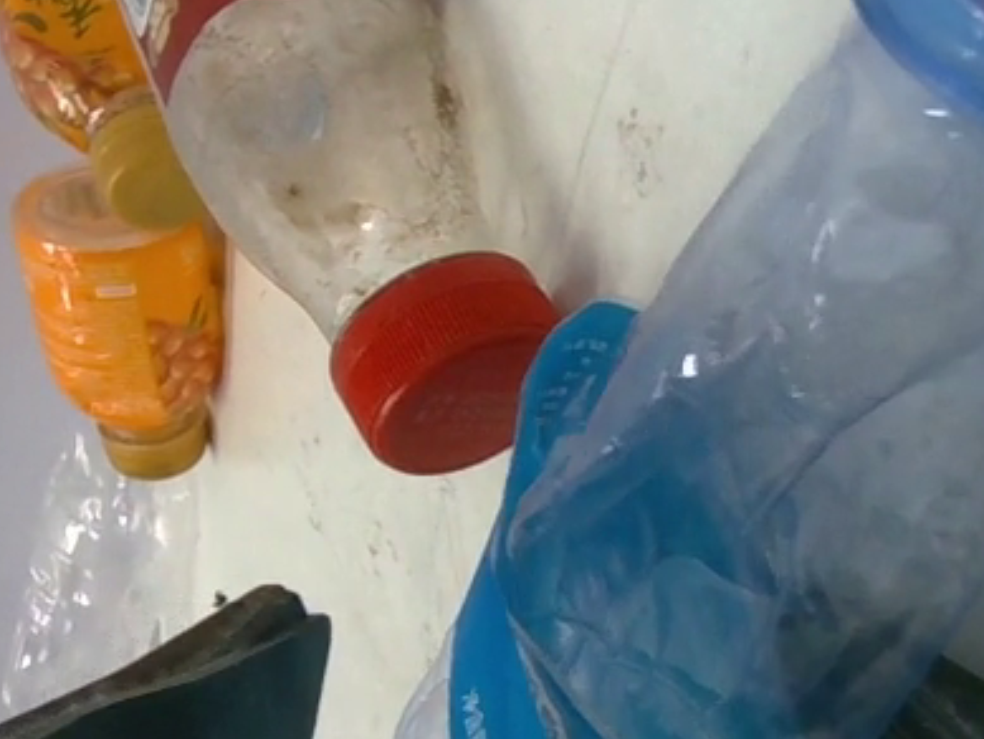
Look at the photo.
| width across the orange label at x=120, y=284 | 7cm |
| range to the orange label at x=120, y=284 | 37cm |
